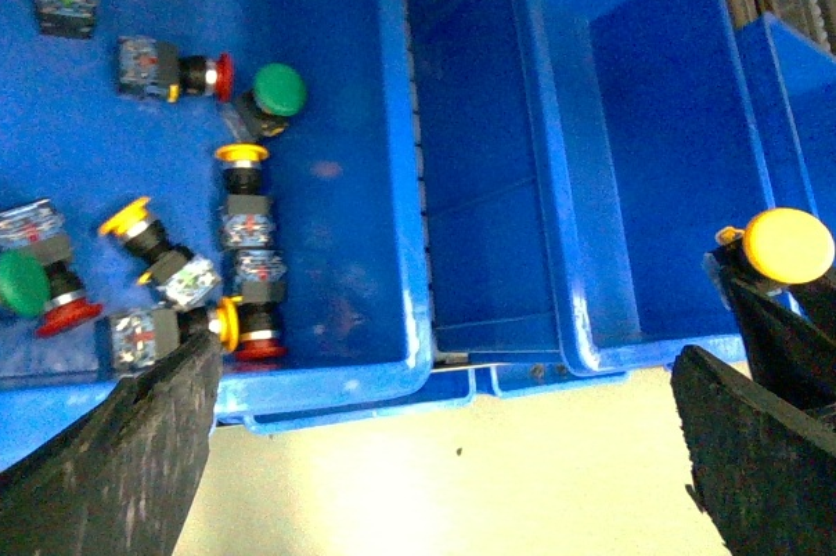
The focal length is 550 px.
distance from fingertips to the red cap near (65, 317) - 11.2 inches
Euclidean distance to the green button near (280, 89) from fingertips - 12.7 inches
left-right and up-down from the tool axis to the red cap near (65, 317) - left 7.6 inches / down 5.0 inches
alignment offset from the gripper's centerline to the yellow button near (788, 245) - right 7.3 inches / down 2.8 inches
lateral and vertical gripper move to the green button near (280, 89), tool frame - left 3.4 inches / down 1.5 inches
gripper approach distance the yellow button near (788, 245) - 6.0 inches
